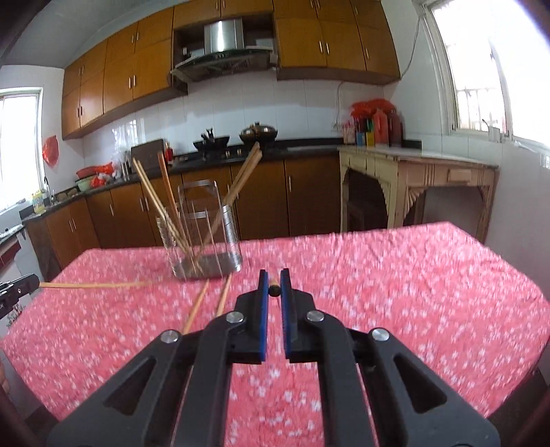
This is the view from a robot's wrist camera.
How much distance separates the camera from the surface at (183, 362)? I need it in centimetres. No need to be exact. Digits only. 5
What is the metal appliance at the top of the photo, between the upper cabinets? A range hood
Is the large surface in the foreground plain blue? No, it is pink with a pattern of small pale marks.
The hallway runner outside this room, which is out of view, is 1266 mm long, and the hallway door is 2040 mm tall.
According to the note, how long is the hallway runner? 1266 mm
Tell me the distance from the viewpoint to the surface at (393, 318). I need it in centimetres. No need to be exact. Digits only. 24
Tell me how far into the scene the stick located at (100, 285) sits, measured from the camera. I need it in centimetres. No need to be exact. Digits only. 34
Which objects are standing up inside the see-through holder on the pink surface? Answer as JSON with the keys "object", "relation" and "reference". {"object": "long wooden sticks", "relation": "in", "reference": "see-through holder"}
